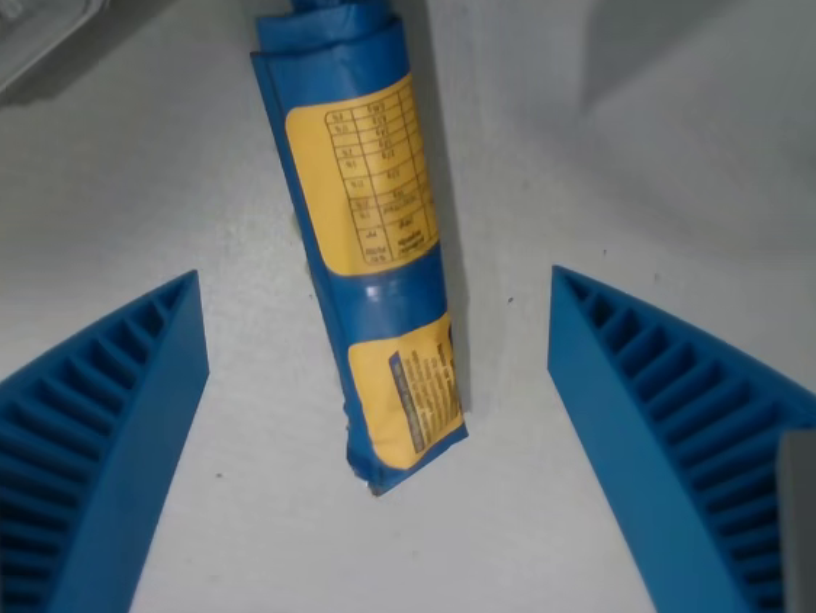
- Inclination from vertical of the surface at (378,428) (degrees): 74 deg
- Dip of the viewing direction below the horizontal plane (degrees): 61 deg
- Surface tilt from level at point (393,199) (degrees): 17 deg
